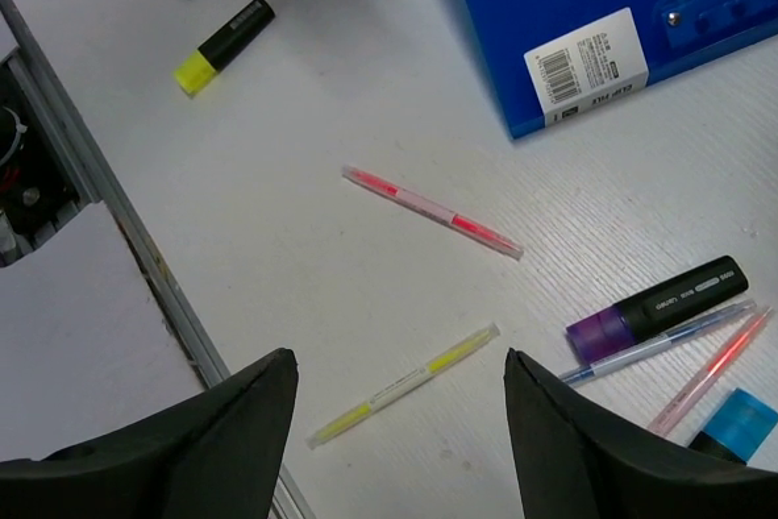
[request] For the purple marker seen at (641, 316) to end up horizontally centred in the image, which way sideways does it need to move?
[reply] left
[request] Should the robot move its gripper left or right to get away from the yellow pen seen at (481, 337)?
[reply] left
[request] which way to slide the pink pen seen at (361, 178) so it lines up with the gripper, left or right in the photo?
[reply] right
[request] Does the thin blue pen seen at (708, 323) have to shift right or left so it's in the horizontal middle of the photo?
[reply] left
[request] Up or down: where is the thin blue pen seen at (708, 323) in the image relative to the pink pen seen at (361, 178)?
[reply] down
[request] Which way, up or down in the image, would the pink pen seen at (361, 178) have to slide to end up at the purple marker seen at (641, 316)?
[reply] down
